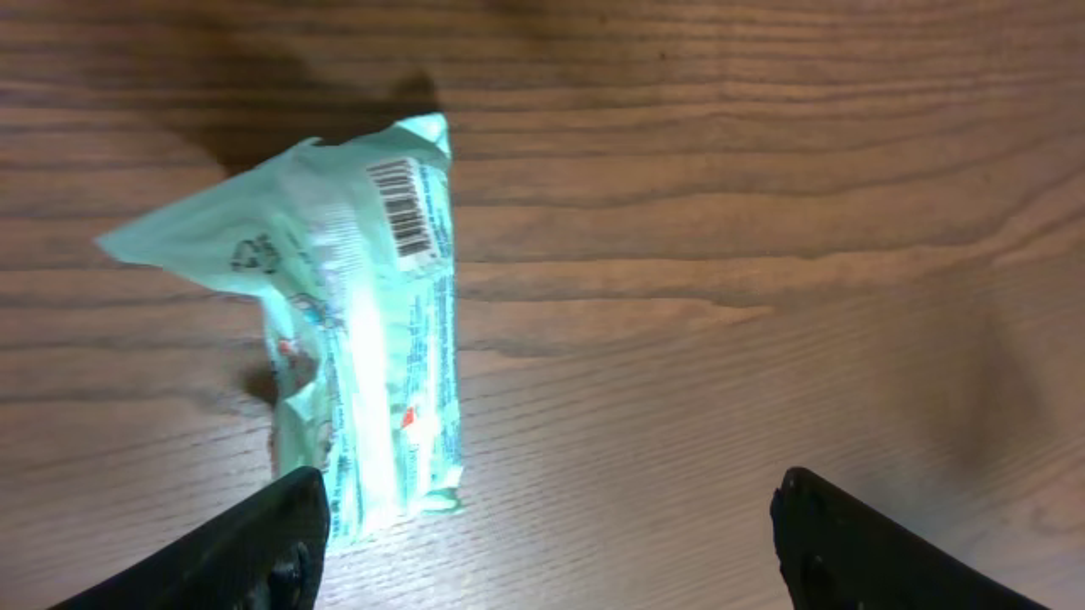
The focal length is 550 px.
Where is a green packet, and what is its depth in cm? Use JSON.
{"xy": [317, 236], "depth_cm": 11.7}
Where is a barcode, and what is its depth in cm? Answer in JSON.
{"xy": [394, 175], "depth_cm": 13.1}
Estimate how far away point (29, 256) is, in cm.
13.3
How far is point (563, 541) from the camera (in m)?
0.222
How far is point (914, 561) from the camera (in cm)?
6.2
